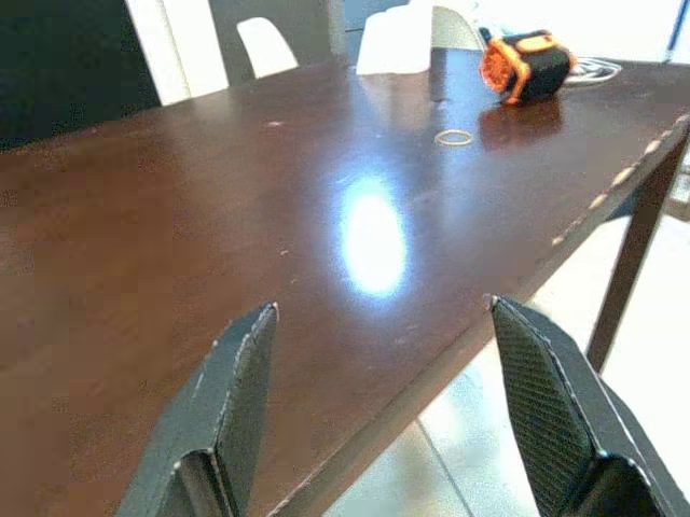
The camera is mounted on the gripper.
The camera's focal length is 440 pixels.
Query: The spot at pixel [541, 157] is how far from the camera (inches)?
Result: 16.4in
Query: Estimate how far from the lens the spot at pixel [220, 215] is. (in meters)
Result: 0.394m
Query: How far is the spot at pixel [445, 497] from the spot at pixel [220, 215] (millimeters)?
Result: 715mm
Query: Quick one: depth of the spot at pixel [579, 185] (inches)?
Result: 14.3in
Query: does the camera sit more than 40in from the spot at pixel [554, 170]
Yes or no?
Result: no
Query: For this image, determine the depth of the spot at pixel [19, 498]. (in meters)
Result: 0.189m
